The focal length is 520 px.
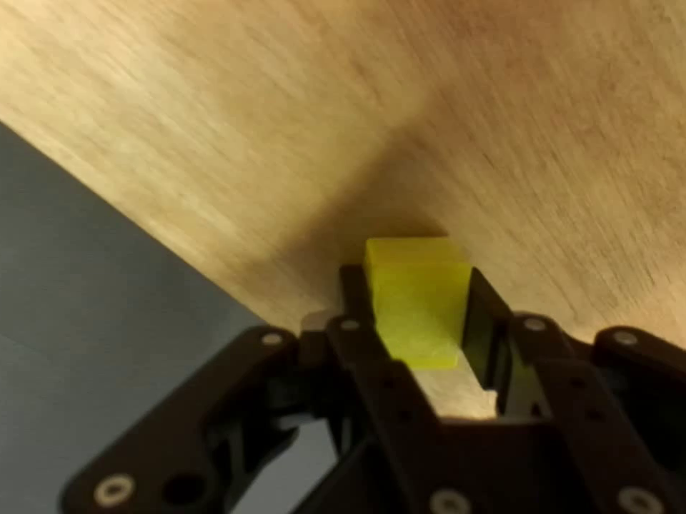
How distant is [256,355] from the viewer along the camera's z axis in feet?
0.364

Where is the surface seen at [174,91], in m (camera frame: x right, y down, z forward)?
(-0.045, -0.044, 0.138)

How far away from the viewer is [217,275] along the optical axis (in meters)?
0.164

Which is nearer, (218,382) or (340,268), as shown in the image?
(218,382)

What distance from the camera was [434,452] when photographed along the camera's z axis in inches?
3.08

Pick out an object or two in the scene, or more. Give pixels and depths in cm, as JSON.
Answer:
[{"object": "yellow cube", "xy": [418, 303], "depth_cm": 14.8}]

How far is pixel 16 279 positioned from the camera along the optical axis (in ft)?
0.533

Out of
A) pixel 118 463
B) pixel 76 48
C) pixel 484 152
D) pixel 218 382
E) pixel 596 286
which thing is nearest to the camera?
pixel 118 463

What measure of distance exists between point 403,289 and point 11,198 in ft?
0.379

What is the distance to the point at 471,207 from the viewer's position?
0.530ft

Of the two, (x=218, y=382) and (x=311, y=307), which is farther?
(x=311, y=307)

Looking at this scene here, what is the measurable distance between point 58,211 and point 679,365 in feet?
0.537

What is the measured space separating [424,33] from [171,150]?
0.246 feet

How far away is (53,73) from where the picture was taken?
0.133 m

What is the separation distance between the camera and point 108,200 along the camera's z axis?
15.0cm

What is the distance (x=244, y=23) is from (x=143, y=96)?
33 mm

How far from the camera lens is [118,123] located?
140 millimetres

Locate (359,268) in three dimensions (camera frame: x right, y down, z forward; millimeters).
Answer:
(5, 3, 164)
